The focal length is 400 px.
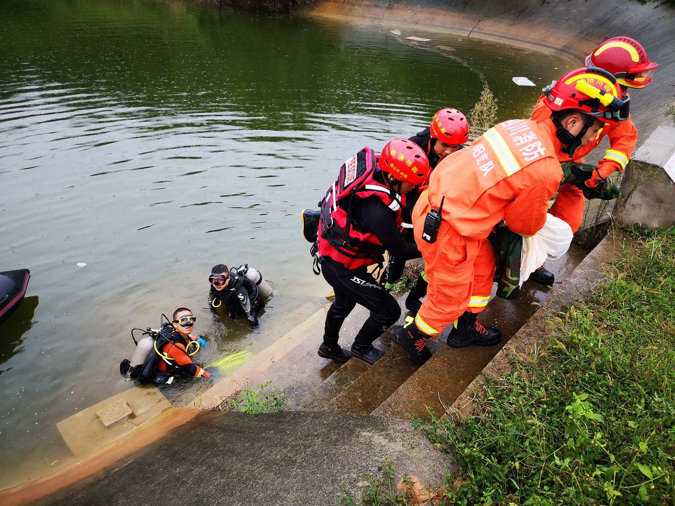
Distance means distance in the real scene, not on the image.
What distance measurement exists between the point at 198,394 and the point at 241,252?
3022 millimetres

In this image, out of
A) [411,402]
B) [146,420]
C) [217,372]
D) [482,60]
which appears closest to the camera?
[411,402]

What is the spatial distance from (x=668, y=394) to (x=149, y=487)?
130 inches

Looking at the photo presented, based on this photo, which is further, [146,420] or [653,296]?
[146,420]

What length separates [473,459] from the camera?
6.95 feet

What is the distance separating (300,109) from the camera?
521 inches

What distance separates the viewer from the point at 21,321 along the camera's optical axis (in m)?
5.91

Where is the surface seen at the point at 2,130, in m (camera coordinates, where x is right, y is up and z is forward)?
(-8.53, 3.11, 10.18)

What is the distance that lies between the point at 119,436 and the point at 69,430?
0.69 metres

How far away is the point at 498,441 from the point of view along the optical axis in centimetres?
217

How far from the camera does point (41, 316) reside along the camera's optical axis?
598cm

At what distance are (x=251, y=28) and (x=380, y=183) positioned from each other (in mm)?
26896

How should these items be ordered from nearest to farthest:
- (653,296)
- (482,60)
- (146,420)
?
(653,296)
(146,420)
(482,60)

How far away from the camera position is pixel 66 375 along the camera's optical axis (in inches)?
203

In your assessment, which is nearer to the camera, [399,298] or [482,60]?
[399,298]

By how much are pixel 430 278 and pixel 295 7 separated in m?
34.5

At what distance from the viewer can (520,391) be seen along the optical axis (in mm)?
2471

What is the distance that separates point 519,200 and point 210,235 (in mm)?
6185

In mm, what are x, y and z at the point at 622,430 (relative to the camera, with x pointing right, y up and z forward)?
(1508, -938, 2115)

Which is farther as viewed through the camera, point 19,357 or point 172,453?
point 19,357

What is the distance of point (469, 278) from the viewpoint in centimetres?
285

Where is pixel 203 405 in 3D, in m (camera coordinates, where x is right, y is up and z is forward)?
(-1.41, -1.59, 4.19)

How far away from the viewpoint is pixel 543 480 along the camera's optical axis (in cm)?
193
